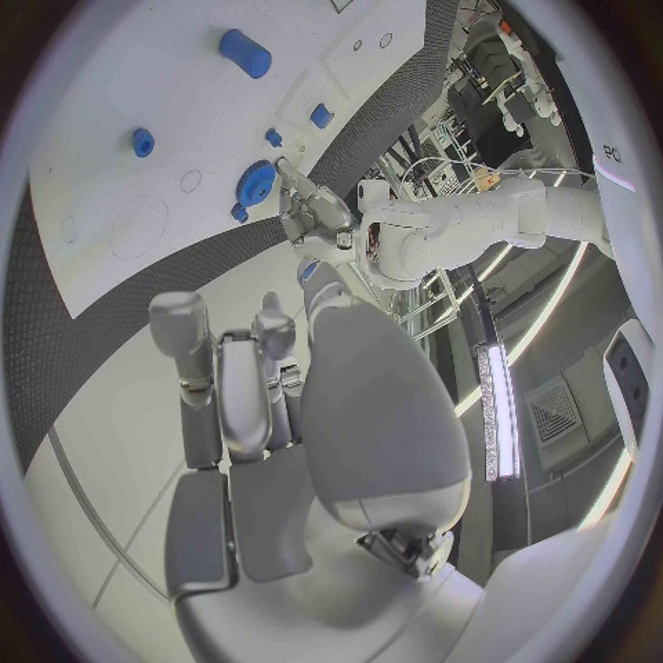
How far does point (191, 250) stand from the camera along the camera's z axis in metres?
0.221

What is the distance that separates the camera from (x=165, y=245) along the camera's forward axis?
0.526 ft

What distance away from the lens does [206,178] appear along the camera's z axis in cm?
14.9

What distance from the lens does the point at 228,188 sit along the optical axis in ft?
0.621

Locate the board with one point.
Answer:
(97, 166)

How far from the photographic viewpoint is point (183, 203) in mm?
145

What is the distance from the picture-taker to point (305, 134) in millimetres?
214

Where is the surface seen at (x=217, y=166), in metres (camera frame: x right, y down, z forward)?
(-0.115, -0.139, 0.149)

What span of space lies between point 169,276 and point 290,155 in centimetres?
23.1

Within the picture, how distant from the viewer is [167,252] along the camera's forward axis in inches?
6.79

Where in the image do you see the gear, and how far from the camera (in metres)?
[254,180], 0.202 metres

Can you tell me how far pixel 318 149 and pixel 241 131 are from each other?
18.2 cm

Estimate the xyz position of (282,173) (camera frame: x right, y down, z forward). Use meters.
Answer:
(-0.062, -0.180, 0.228)

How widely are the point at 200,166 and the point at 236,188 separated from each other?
0.073 metres

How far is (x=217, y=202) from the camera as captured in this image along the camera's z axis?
0.192m

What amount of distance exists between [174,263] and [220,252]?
97 millimetres
